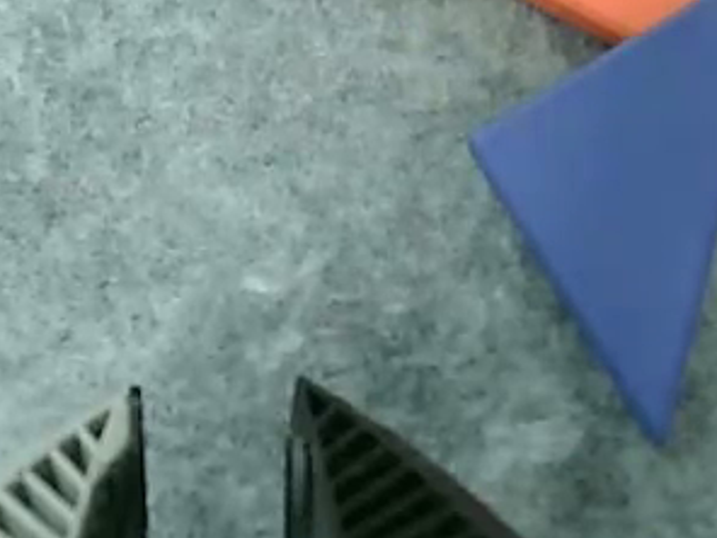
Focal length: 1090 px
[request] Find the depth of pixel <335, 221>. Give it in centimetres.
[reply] Estimated at 15.7 centimetres.
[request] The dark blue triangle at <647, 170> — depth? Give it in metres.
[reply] It's 0.147 metres away.
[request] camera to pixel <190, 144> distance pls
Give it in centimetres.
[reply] Pixel <190, 144> sits about 15.9 centimetres away.
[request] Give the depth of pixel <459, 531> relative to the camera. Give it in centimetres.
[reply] That's 10.3 centimetres.
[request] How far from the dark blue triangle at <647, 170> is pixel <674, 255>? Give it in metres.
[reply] Somewhere around 0.012 metres.
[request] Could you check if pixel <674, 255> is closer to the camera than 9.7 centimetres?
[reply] no
